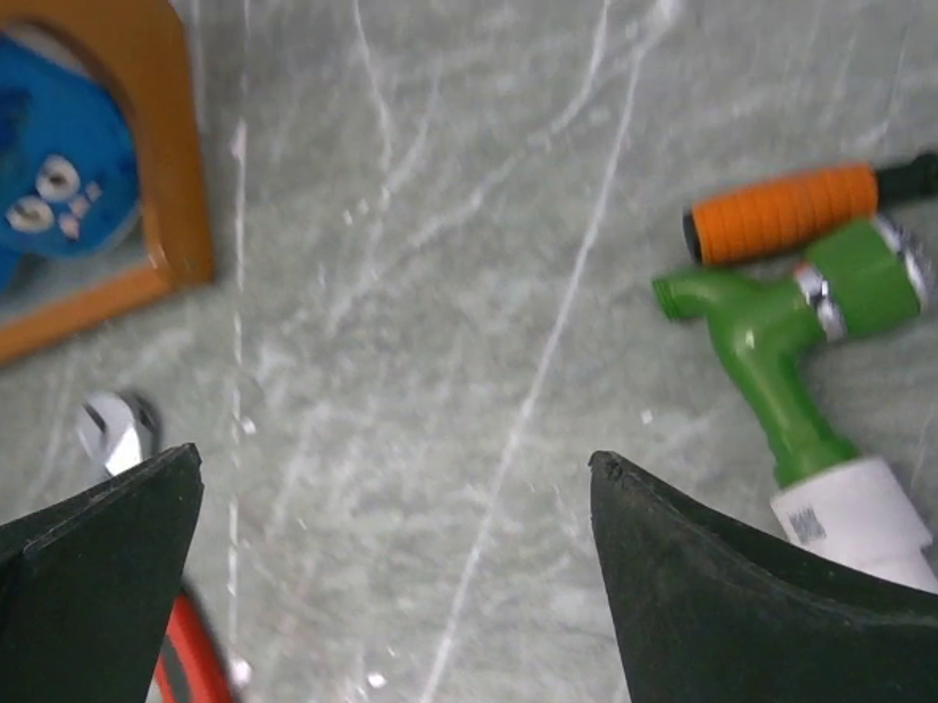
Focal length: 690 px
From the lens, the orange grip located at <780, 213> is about 25 centimetres away.
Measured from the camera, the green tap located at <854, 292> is 23 centimetres away.
